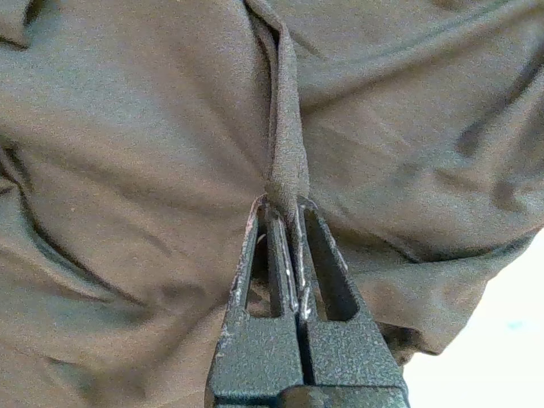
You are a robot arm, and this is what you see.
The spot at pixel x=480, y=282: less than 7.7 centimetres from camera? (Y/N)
N
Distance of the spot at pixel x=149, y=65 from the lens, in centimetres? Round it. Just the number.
13
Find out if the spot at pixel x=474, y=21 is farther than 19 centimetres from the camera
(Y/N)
N
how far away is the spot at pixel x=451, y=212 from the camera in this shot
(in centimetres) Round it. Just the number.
15
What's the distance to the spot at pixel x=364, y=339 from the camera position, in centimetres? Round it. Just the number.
8
